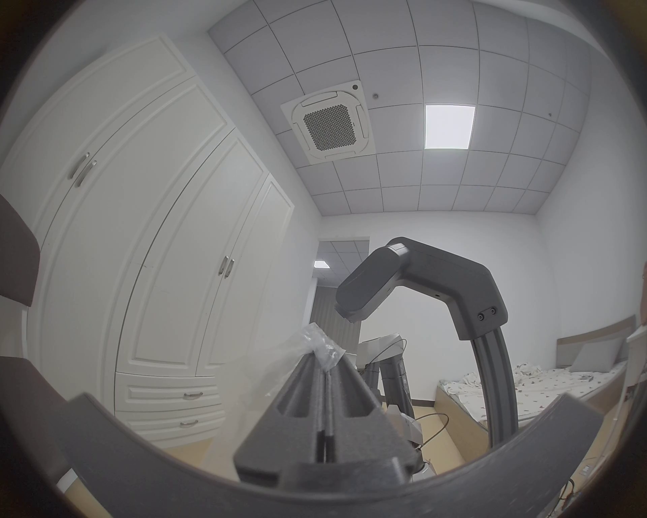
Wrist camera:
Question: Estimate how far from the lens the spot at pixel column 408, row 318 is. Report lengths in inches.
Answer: 84.6 in

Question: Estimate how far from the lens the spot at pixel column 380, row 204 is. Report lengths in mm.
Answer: 2854 mm

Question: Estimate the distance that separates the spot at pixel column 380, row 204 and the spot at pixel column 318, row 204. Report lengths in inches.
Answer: 44.6 in

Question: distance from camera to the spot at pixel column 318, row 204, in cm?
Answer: 318.0 cm

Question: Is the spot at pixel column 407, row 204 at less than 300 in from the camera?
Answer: yes

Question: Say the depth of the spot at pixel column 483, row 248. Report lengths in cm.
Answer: 207.7 cm

